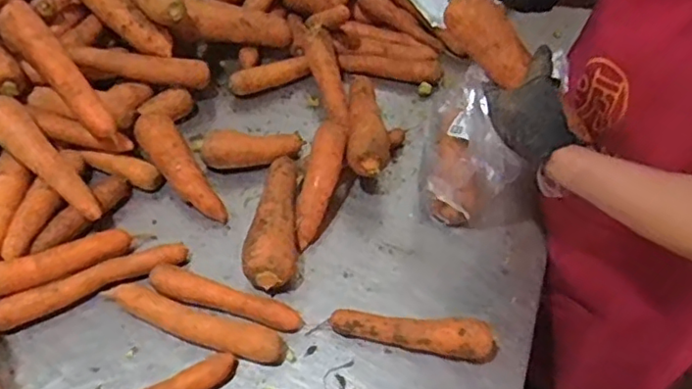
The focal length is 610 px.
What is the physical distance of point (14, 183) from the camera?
72.3cm

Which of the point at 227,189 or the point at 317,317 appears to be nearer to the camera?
the point at 317,317

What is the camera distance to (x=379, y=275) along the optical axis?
0.732m

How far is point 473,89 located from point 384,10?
362 mm

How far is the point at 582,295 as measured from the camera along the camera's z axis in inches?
29.50

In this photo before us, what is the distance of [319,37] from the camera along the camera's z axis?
2.964ft

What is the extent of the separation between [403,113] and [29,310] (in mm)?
551

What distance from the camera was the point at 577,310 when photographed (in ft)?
2.528

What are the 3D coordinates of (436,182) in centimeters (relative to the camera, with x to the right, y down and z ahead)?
(11.1, -1.4, 74.5)

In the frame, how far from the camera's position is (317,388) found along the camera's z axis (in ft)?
2.109

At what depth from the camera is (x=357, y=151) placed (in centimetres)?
74.7

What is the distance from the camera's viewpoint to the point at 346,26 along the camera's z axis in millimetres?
960

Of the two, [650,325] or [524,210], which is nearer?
[650,325]

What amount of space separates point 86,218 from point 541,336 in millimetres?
634

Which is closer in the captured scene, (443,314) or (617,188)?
(617,188)

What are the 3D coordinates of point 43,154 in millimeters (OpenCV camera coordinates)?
(-353, -47, 716)

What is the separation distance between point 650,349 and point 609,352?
0.049m

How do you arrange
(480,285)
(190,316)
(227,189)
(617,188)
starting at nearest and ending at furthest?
1. (617,188)
2. (190,316)
3. (480,285)
4. (227,189)

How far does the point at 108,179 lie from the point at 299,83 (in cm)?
31.2

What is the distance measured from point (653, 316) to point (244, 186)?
20.60 inches

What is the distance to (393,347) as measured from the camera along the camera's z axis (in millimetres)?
670

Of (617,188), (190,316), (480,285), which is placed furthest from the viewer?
(480,285)

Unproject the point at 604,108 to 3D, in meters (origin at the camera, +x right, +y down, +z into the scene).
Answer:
(0.264, -0.088, 0.623)
